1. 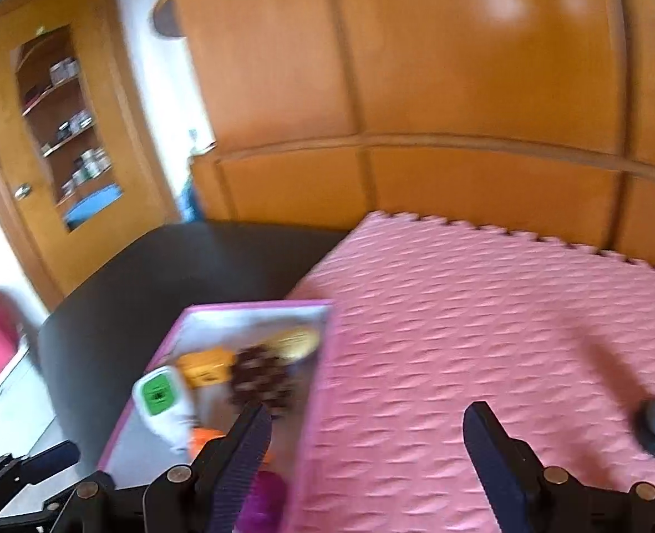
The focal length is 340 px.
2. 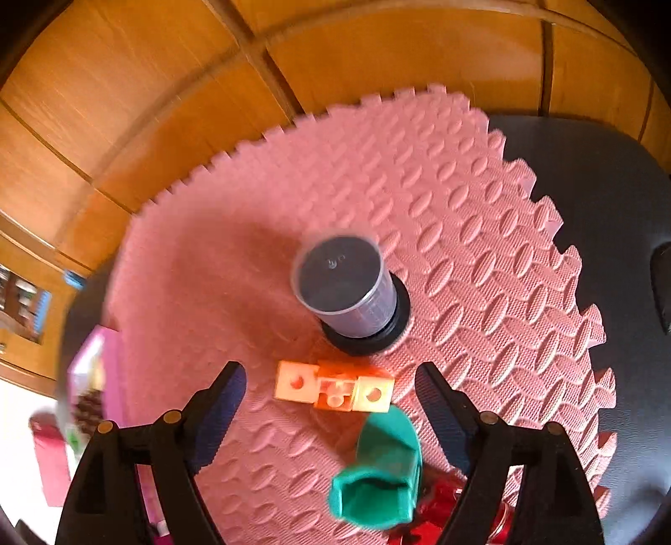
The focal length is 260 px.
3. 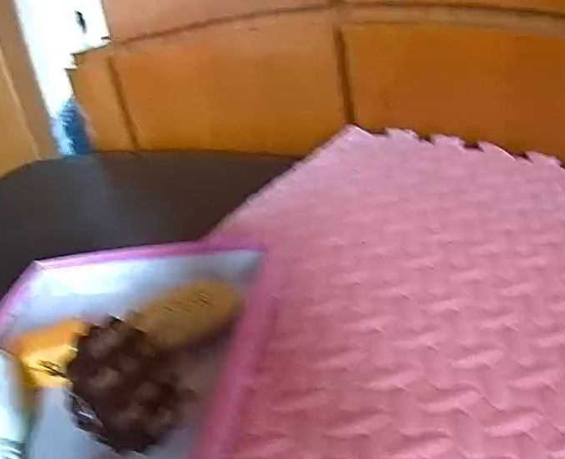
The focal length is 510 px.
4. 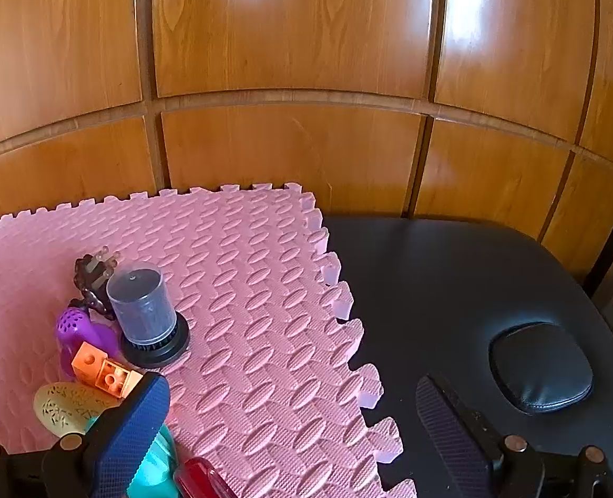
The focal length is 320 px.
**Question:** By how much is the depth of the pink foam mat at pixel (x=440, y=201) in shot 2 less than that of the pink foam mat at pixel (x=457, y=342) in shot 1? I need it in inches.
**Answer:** 4.8 in.

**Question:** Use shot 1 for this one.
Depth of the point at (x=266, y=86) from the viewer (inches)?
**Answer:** About 21.5 in.

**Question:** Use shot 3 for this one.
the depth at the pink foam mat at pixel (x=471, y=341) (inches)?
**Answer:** About 9.7 in.

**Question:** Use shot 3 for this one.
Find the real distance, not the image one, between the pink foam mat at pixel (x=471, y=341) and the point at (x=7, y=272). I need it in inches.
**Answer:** About 19.7 in.

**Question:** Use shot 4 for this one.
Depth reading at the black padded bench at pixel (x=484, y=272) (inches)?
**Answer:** About 15.0 in.

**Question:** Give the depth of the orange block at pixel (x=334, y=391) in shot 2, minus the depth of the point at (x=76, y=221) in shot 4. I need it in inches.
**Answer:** -9.7 in.

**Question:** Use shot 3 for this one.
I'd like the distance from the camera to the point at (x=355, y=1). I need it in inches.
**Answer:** About 18.1 in.

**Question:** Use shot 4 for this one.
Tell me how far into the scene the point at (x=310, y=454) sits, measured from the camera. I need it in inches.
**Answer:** About 6.7 in.

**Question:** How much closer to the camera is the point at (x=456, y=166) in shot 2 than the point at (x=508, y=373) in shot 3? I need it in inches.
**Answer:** 1.6 in.

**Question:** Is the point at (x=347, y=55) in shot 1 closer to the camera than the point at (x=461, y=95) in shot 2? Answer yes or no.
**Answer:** No.

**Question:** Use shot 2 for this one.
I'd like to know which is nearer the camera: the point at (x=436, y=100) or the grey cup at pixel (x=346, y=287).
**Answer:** The grey cup at pixel (x=346, y=287).

